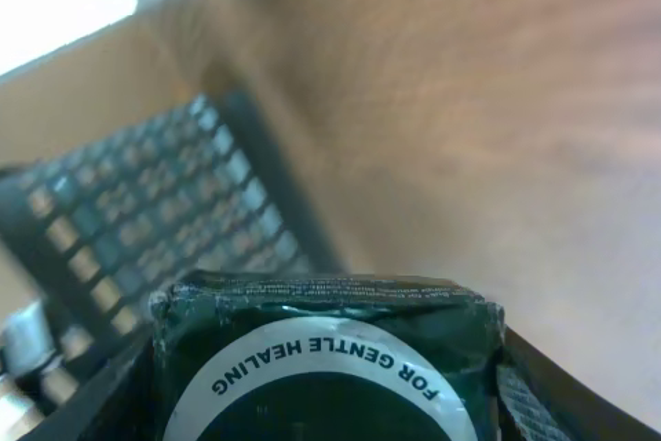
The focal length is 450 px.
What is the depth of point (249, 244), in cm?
50.2
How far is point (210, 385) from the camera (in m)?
0.07
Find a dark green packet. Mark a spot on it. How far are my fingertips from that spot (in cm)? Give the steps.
Where the fingertips would meet: at (303, 359), depth ≈ 9.5 cm
Dark green packet: at (306, 360), depth ≈ 7.3 cm
Ahead = object depth - fingertip depth = 7.3 - 9.5 = -2.2 cm
Right of the fingertips ≈ 0.1 cm
Down from the fingertips ≈ -0.8 cm
Total distance = sqrt(ahead^2 + right^2 + down^2) = sqrt((-2.2)^2 + 0.1^2 + (-0.8)^2) = 2.3 cm
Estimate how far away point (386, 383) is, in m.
0.07
